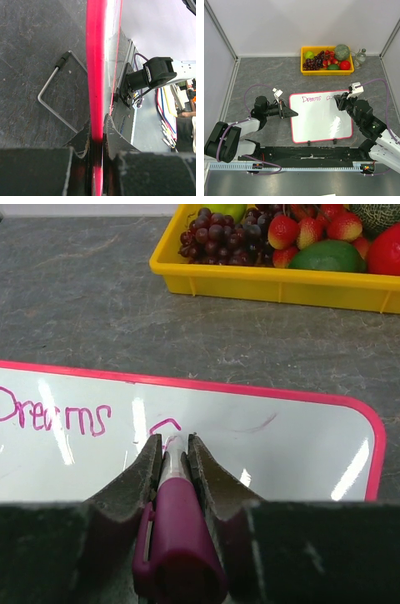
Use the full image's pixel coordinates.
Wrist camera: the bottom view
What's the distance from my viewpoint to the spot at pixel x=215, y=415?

It's roughly 0.209 metres from the lens.

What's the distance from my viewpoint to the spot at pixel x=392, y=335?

It's roughly 0.409 metres from the lens.

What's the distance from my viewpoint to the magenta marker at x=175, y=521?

It's roughly 0.076 metres from the lens.

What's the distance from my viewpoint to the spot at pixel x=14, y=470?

It's roughly 0.243 metres from the lens.

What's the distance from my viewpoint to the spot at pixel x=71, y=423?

It's roughly 0.231 metres from the lens.

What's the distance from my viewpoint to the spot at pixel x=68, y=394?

It's roughly 0.229 metres from the lens.

